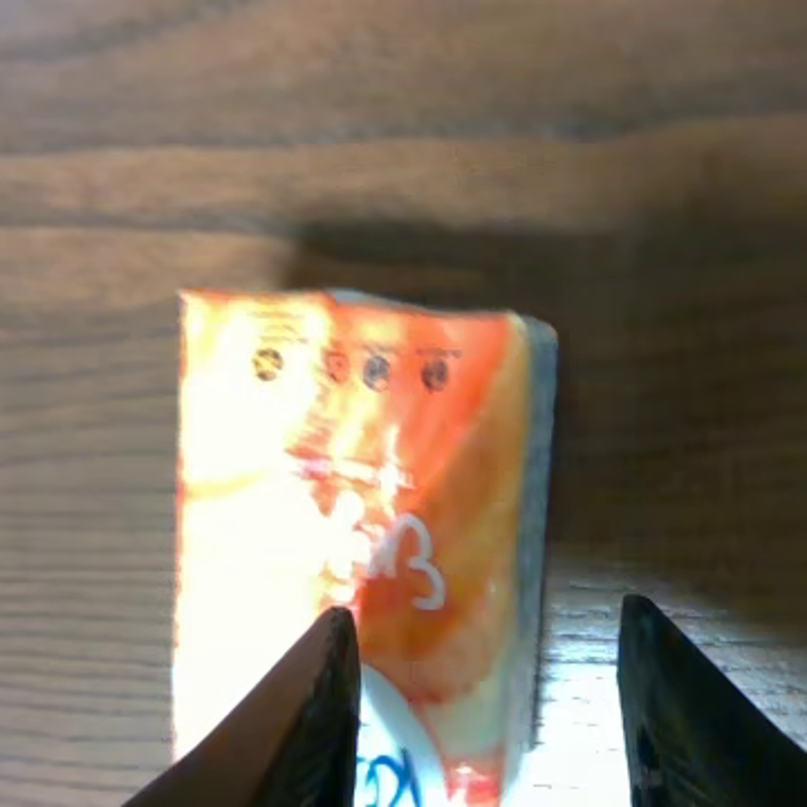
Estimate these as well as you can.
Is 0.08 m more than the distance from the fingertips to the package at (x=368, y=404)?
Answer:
Yes.
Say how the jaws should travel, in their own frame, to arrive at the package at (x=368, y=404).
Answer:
0.013 m to the left, 0.031 m up, 0.014 m forward.
